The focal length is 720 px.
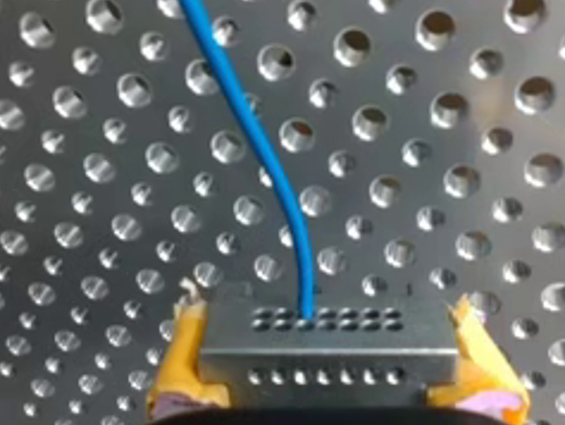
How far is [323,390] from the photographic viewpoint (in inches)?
4.54

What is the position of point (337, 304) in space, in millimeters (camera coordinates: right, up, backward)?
(10, -16, -125)

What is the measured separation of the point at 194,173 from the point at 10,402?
0.133m

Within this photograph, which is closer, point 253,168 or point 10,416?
point 253,168

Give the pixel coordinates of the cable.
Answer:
(227, 87)

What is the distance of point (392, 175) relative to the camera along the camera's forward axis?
0.189 meters

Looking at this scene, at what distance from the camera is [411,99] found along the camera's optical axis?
0.177 m

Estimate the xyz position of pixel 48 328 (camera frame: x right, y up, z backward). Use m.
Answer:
(-0.079, -0.039, -0.248)

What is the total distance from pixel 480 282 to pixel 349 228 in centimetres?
4.0

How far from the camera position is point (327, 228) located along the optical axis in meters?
0.202

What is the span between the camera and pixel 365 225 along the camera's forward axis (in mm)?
203

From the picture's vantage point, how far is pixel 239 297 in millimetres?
130

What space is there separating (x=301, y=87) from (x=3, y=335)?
0.477 ft

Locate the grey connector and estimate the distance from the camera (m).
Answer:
[325, 337], 0.116 m

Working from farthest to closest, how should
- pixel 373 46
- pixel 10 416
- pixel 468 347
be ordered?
pixel 10 416
pixel 373 46
pixel 468 347

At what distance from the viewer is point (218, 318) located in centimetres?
12.3

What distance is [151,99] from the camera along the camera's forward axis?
0.635ft

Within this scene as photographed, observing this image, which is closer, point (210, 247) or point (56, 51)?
point (56, 51)
